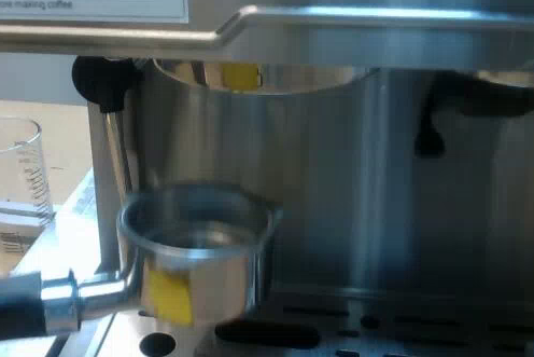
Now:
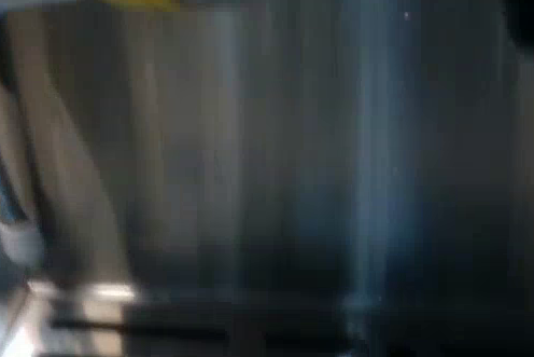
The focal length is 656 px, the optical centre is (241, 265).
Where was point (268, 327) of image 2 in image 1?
[285, 302]
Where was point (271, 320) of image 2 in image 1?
[288, 298]
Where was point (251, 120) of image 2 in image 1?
[281, 171]
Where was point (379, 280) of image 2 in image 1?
[357, 275]
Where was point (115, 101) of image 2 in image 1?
[201, 158]
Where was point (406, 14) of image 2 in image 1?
[371, 116]
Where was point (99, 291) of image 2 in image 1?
hidden
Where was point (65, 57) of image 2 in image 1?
[175, 132]
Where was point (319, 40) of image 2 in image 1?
[322, 128]
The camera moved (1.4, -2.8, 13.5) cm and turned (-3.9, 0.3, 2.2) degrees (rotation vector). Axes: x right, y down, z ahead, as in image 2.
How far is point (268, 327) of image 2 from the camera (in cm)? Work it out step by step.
Match in image 1: (285, 302)
Lens distortion: small
With the camera's turn undone = (285, 302) rotated by (3.9, -0.3, -2.2) degrees = (282, 256)
Disparity in y = 256 - 327 = -71 px
Pixels from centre = 256 - 265 = -9 px
Depth = (focal length * move down - pixels from centre * move ahead) / disparity = (656 * (-2.8) - (-9) * 13.5) / (-71) = (-1836.8 - (-121.5)) / (-71) = -1715.3 / (-71) = 24.2 cm
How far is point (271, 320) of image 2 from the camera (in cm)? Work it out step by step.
Match in image 1: (288, 298)
Lens distortion: small
With the camera's turn undone = (288, 298) rotated by (3.9, -0.3, -2.2) degrees = (285, 252)
Disparity in y = 252 - 320 = -68 px
Pixels from centre = 252 - 265 = -13 px
Depth = (focal length * move down - pixels from centre * move ahead) / disparity = (656 * (-2.8) - (-13) * 13.5) / (-68) = (-1836.8 - (-175.5)) / (-68) = -1661.3 / (-68) = 24.4 cm
